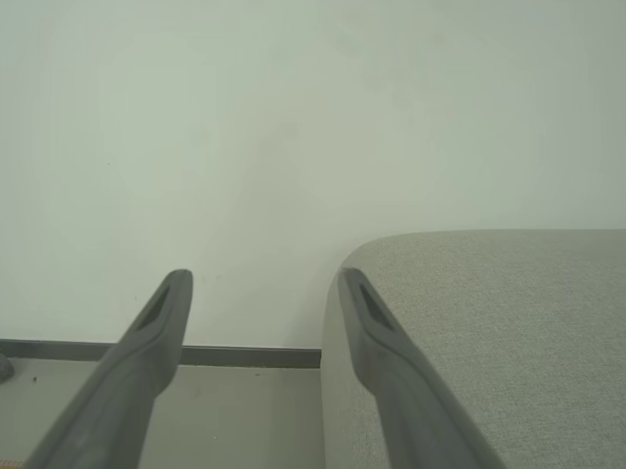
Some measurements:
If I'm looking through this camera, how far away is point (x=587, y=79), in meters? 0.498 meters
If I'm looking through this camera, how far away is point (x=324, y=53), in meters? 0.493 meters
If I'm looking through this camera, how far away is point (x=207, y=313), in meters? 0.677 meters
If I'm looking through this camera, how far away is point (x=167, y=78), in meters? 0.507 meters
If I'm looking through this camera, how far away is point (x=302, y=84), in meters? 0.509 meters
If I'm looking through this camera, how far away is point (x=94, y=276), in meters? 0.646 meters
